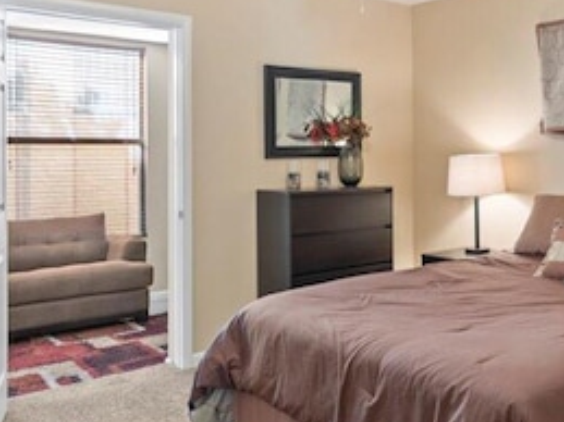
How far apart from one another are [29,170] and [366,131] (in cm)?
296

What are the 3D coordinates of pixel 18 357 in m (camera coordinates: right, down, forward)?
(-1.63, 0.93, 5.08)

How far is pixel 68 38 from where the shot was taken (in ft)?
20.0

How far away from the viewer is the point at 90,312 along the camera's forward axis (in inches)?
223

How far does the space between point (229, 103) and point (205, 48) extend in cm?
36

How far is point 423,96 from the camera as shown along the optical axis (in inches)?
198

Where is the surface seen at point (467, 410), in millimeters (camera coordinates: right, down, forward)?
(490, 524, 1794)

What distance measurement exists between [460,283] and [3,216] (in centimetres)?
218

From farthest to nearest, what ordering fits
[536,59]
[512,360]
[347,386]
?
[536,59]
[347,386]
[512,360]

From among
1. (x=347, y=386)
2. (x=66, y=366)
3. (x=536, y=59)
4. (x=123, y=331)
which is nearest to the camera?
(x=347, y=386)

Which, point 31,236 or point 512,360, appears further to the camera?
point 31,236

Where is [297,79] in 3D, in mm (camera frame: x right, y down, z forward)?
(119, -888, 4655)

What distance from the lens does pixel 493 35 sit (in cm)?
437

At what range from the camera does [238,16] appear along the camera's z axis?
4456 mm

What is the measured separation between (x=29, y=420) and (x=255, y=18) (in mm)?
2566

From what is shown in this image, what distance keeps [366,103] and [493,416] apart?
3.50m

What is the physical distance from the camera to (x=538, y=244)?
11.6 feet

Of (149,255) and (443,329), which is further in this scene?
(149,255)

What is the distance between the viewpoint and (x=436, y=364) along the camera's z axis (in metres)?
1.99

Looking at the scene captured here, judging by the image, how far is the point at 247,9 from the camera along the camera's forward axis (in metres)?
4.48

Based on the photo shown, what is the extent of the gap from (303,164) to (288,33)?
88cm

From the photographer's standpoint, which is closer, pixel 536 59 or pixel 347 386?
pixel 347 386

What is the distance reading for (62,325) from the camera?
5591 mm
